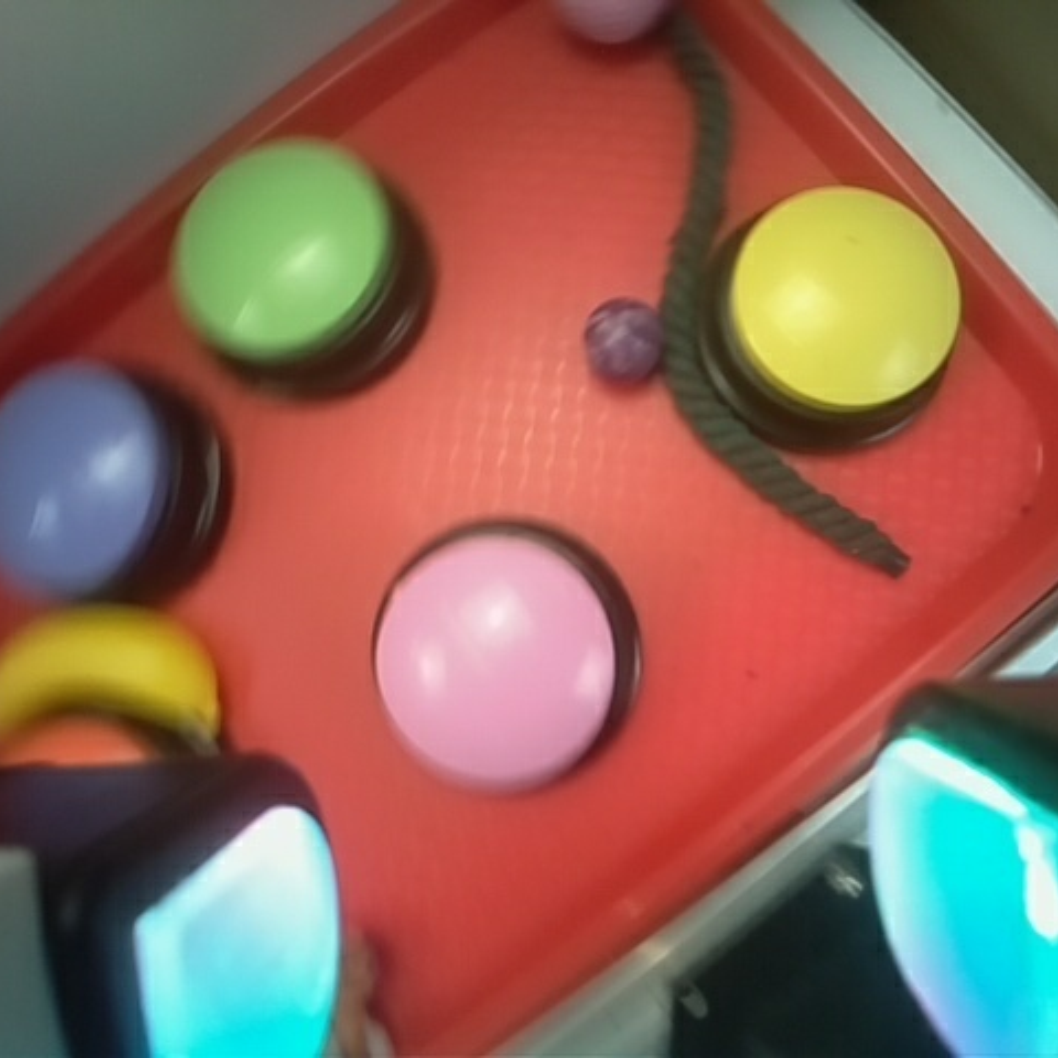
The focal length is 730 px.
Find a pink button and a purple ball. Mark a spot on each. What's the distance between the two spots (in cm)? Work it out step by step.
Pink button: at (494, 655), depth ≈ 21.5 cm
Purple ball: at (624, 340), depth ≈ 23.5 cm
Offset in the image plane ≈ 10.6 cm
Depth offset = 23.5 - 21.5 = 2.0 cm
Distance = √(offset in the image plane² + depth offset²) = √(10.6² + 2.0²) = 10.8 cm
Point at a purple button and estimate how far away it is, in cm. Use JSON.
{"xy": [71, 474], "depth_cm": 22.1}
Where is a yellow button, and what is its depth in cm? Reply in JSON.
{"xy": [840, 298], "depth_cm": 21.4}
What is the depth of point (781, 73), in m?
0.25
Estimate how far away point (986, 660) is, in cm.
23.5
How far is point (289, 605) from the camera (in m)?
0.25
